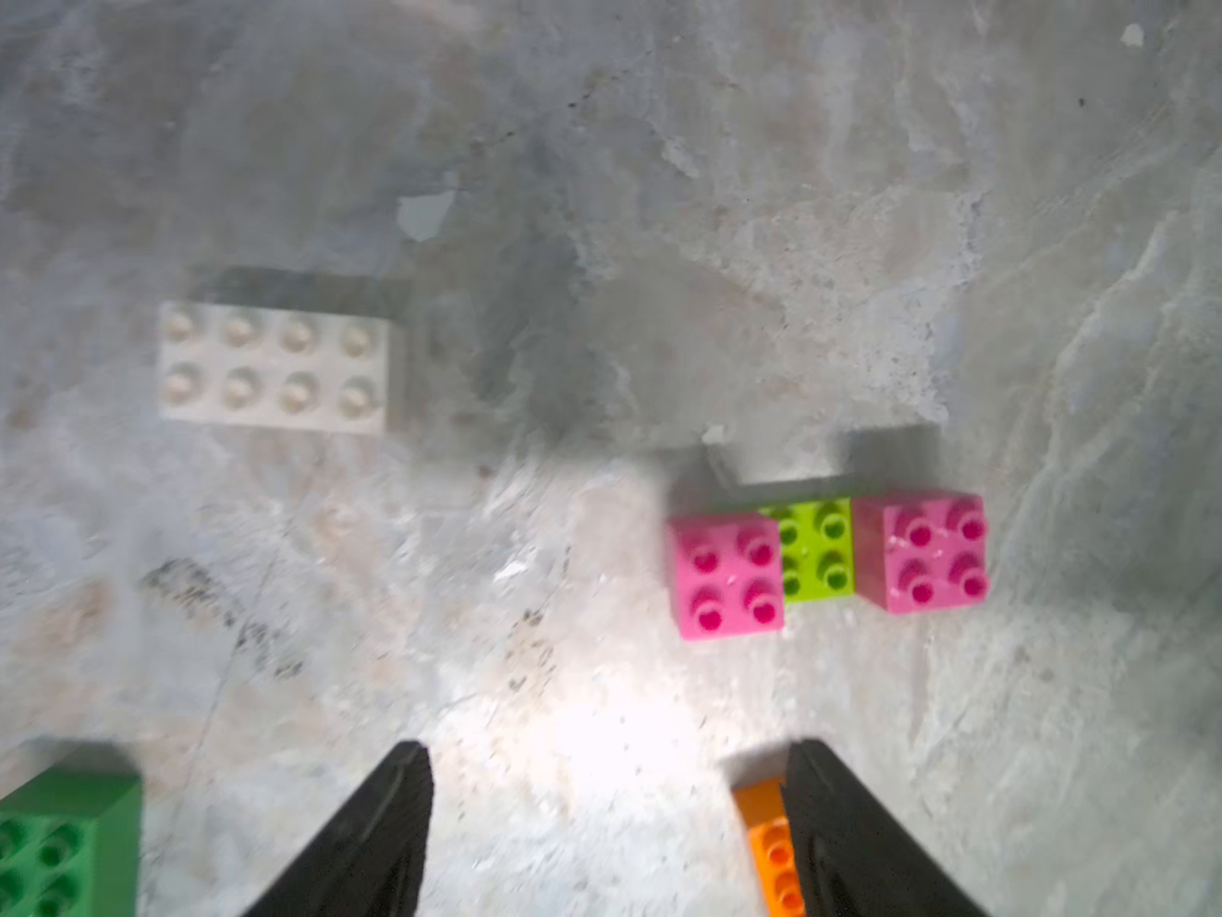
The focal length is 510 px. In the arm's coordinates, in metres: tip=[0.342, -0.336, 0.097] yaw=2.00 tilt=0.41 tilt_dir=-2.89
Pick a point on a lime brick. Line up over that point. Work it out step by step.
Lime brick: at (818, 550)
Where the gripper would land: (588, 600)
Offset right in the picture ≈ 0.080 m
Offset up in the picture ≈ 0.017 m
Picture right, in the arm's axes = (cos(yaw), sin(yaw)) = (cos(2.00), sin(2.00)) = (-0.416, 0.909)
Picture up, in the arm's axes = (-sin(yaw), cos(yaw)) = (-0.909, -0.416)
Move = offset right · picture right + offset up · picture up = 0.080 · (-0.416, 0.909) + 0.017 · (-0.909, -0.416) = (-0.049, 0.066) m
Goal = tip + move = (0.342, -0.336) + (-0.049, 0.066) = (0.293, -0.270) m
Distance to move = √((-0.049)² + 0.066²) = 0.082 m
Lined up before moving (within 0.02 m)? 0.082 ≥ 0.02, so no
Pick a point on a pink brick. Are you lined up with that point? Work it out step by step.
Pink brick: at (726, 574)
Where the gripper would land: (588, 600)
Offset right in the picture ≈ 0.042 m
Offset up in the picture ≈ 0.015 m
Picture right, in the arm's axes = (cos(yaw), sin(yaw)) = (cos(2.00), sin(2.00)) = (-0.416, 0.909)
Picture up, in the arm's axes = (-sin(yaw), cos(yaw)) = (-0.909, -0.416)
Move = offset right · picture right + offset up · picture up = 0.042 · (-0.416, 0.909) + 0.015 · (-0.909, -0.416) = (-0.031, 0.032) m
Goal = tip + move = (0.342, -0.336) + (-0.031, 0.032) = (0.311, -0.304) m
Distance to move = √((-0.031)² + 0.032²) = 0.045 m
Lined up (within 0.02 m)? 0.045 ≥ 0.02, so no
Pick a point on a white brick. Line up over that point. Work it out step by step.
White brick: at (277, 370)
Where the gripper would land: (588, 600)
Offset right in the picture ≈ -0.093 m
Offset up in the picture ≈ 0.075 m
Picture right, in the arm's axes = (cos(yaw), sin(yaw)) = (cos(2.00), sin(2.00)) = (-0.416, 0.909)
Picture up, in the arm's axes = (-sin(yaw), cos(yaw)) = (-0.909, -0.416)
Move = offset right · picture right + offset up · picture up = -0.093 · (-0.416, 0.909) + 0.075 · (-0.909, -0.416) = (-0.029, -0.116) m
Goal = tip + move = (0.342, -0.336) + (-0.029, -0.116) = (0.313, -0.452) m
Distance to move = √((-0.029)² + (-0.116)²) = 0.120 m
Lined up before moving (within 0.02 m)? 0.120 ≥ 0.02, so no
